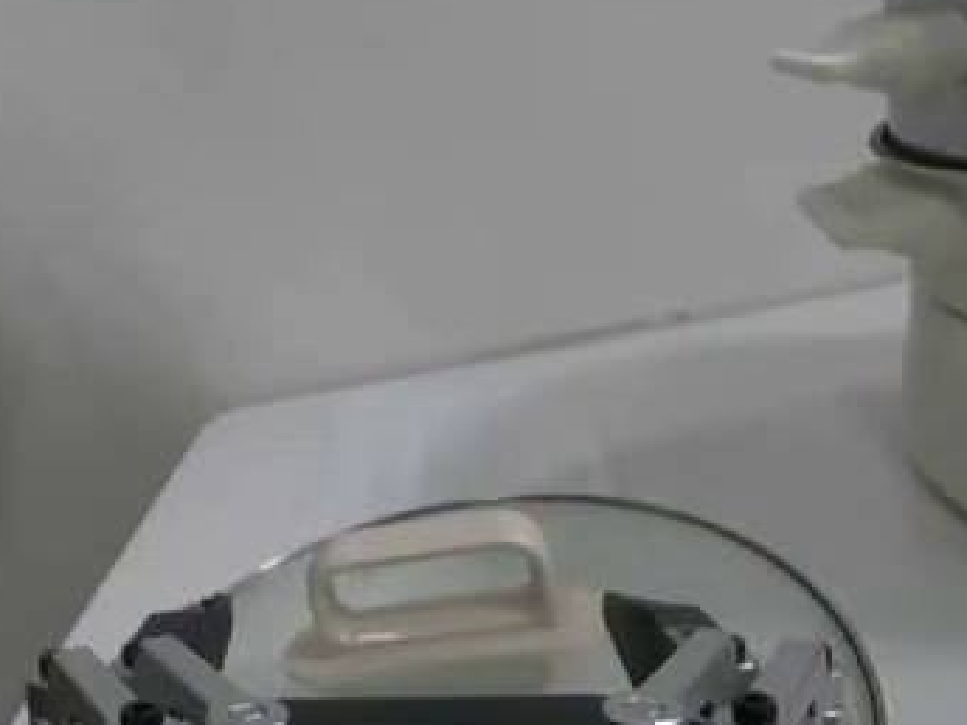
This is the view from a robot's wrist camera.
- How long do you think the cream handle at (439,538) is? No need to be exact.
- The span of the cream handle at (439,538) along its longest direction is 8 cm.
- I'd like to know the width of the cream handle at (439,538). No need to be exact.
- The true width of the cream handle at (439,538) is 4 cm.
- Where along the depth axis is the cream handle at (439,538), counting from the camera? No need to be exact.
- The z-distance from the camera to the cream handle at (439,538) is 32 cm.
